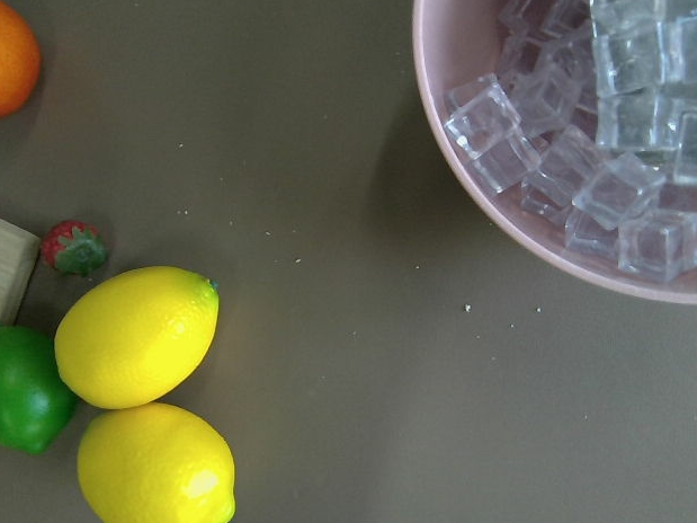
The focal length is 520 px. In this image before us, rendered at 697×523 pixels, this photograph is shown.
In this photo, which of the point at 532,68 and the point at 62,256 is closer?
the point at 532,68

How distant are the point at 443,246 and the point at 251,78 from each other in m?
0.15

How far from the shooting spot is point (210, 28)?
307 millimetres

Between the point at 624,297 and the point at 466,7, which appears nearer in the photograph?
the point at 466,7

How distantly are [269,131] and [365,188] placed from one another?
0.07 metres

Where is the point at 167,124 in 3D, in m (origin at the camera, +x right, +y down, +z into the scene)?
(-0.109, -0.082, 0.312)

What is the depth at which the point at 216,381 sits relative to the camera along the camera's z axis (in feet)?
1.03

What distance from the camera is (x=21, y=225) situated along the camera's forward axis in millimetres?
326

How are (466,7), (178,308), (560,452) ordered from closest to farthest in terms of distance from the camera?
(466,7) → (178,308) → (560,452)

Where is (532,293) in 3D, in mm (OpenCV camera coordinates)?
(101, 18, 287)

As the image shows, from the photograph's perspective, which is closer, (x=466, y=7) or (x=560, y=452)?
(x=466, y=7)

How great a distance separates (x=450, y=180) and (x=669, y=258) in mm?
120

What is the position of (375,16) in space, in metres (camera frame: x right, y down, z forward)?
(0.015, -0.138, 0.293)

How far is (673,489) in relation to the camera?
0.28 m

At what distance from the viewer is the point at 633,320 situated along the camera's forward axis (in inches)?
11.02

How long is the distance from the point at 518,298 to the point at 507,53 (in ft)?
0.42

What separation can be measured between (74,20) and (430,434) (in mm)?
327

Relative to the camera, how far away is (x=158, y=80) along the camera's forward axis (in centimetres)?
31.2

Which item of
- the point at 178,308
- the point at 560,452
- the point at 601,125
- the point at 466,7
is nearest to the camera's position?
the point at 601,125

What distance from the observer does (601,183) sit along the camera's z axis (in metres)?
0.21

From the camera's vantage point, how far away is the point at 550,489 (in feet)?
0.95

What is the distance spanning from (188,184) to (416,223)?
137mm

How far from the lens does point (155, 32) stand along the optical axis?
0.31 metres
